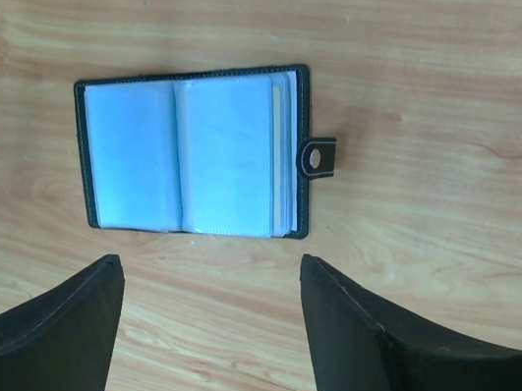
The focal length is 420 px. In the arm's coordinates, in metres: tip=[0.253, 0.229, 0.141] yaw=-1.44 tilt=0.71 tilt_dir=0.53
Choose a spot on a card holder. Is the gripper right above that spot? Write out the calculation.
Card holder: at (130, 178)
Where the gripper would land: (264, 201)
Gap right in the image ≈ -0.091 m
Gap up in the image ≈ 0.011 m
Image right, in the arm's axes = (cos(yaw), sin(yaw)) = (cos(-1.44), sin(-1.44)) = (0.130, -0.991)
Image up, in the arm's axes = (-sin(yaw), cos(yaw)) = (0.991, 0.130)
Move = gap right · image right + gap up · image up = -0.091 · (0.130, -0.991) + 0.011 · (0.991, 0.130) = (-0.001, 0.092) m
New position = tip + move = (0.253, 0.229) + (-0.001, 0.092) = (0.252, 0.321) m
Length of the move = √((-0.001)² + 0.092²) = 0.092 m
Lined up (within 0.02 m)? 0.092 ≥ 0.02, so no
